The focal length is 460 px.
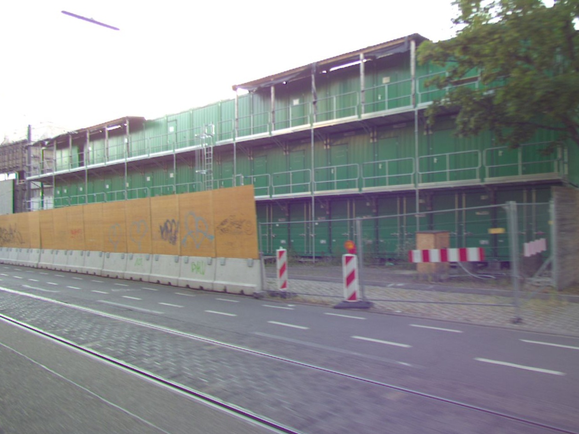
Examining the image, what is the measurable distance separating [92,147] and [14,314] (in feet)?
91.0

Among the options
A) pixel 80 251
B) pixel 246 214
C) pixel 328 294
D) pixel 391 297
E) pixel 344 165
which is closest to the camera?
pixel 391 297

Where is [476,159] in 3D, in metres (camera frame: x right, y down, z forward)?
(6.78, -2.05, 16.18)

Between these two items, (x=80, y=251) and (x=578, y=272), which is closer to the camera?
(x=578, y=272)

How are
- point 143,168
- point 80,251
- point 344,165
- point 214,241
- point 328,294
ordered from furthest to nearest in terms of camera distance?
1. point 143,168
2. point 80,251
3. point 344,165
4. point 214,241
5. point 328,294

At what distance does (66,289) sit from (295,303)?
845 centimetres

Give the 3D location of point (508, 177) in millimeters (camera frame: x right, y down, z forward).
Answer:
(7090, -1268, 14383)

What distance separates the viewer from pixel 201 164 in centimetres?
2667

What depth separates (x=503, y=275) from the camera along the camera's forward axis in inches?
535

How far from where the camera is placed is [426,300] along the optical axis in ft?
30.3

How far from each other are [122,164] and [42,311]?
24091 millimetres

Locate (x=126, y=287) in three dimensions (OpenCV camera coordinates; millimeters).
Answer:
(-5369, 2293, 15894)

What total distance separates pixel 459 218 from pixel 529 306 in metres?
8.14

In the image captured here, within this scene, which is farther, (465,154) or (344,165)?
(344,165)

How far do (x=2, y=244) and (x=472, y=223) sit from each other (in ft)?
96.4

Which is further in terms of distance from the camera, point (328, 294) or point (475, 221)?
point (475, 221)

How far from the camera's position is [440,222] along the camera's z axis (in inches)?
673

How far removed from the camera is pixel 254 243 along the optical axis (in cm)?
1285

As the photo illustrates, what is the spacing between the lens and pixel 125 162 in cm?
3205

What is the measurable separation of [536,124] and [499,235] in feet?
15.1

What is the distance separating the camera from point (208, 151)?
81.9 ft

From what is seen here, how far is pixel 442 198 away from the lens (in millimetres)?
17057

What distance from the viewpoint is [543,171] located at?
13.7 meters
